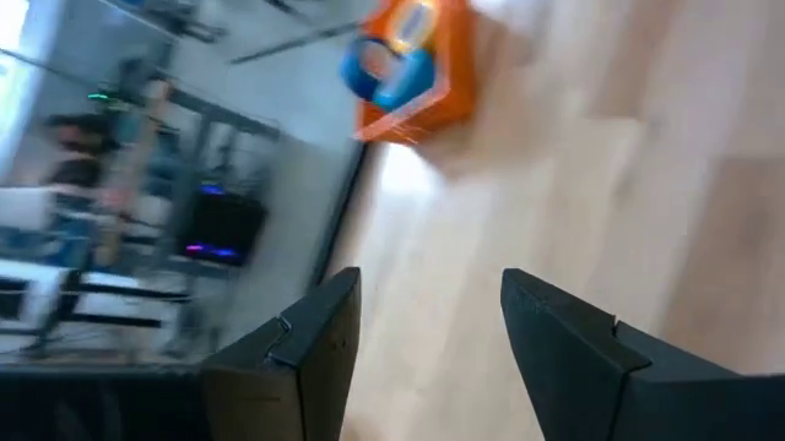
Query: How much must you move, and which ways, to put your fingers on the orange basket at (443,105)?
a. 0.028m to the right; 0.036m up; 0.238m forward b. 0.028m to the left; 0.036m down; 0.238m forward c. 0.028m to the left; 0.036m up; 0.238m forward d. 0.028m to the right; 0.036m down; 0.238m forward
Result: a. 0.028m to the right; 0.036m up; 0.238m forward
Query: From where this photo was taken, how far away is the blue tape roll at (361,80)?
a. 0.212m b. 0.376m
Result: b. 0.376m
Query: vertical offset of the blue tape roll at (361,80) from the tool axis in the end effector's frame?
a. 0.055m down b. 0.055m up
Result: b. 0.055m up
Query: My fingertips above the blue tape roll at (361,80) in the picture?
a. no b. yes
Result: a. no
